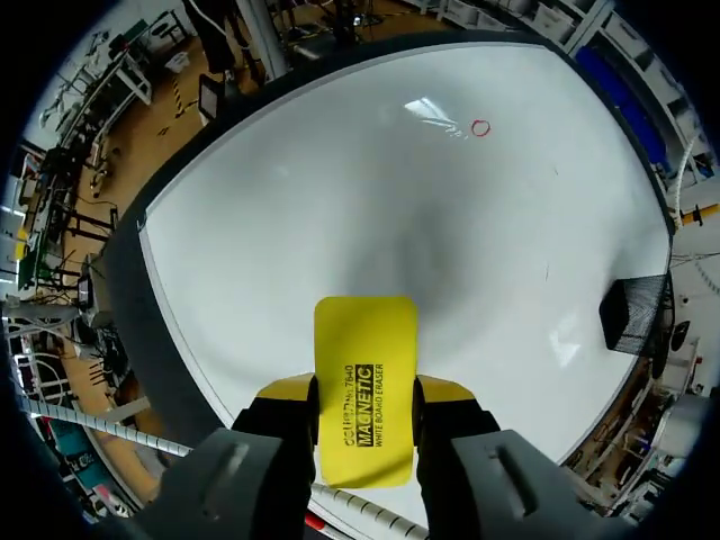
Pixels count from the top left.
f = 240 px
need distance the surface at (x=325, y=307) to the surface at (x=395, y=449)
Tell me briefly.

The distance is about 7.3 centimetres.

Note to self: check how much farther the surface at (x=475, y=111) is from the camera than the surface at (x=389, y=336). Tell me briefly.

The surface at (x=475, y=111) is 9.4 centimetres farther back.

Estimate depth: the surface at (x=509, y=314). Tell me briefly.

It's roughly 17.8 centimetres from the lens.

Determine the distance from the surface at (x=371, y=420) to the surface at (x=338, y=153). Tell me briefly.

Roughly 20.1 centimetres.

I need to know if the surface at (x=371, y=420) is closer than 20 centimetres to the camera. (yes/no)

Yes

